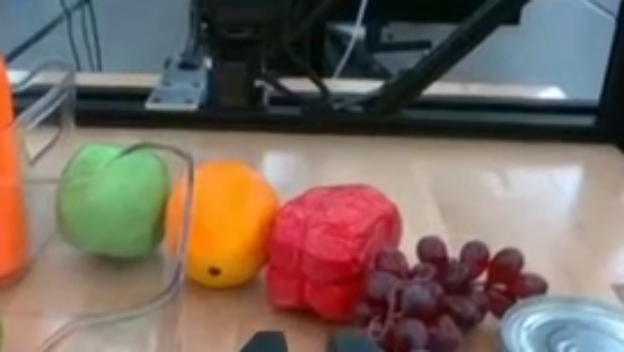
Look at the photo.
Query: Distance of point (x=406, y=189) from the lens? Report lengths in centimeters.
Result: ~61.5 centimeters
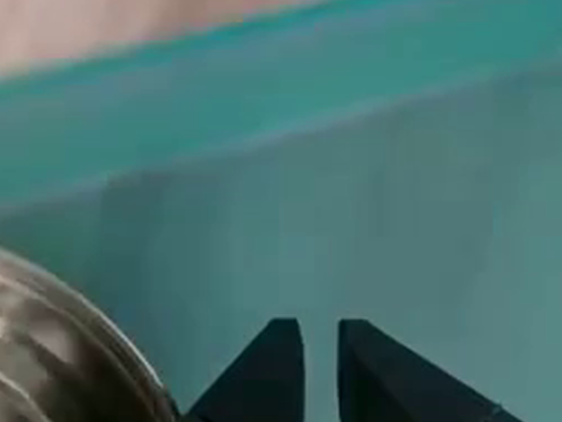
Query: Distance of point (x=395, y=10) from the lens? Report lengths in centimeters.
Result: ~15.6 centimeters
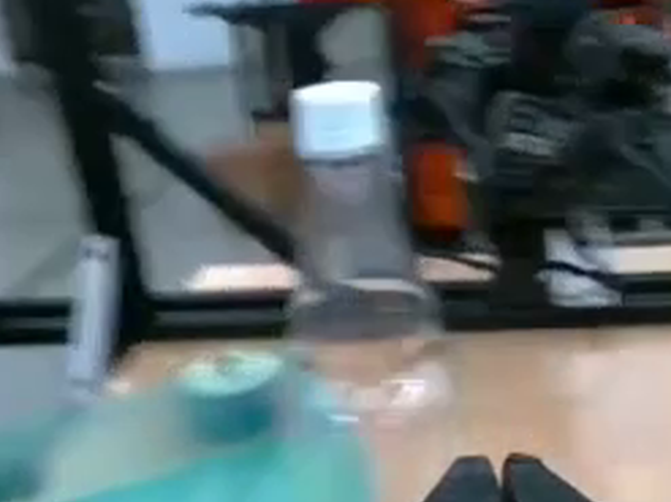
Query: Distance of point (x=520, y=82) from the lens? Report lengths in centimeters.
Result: ~64.3 centimeters
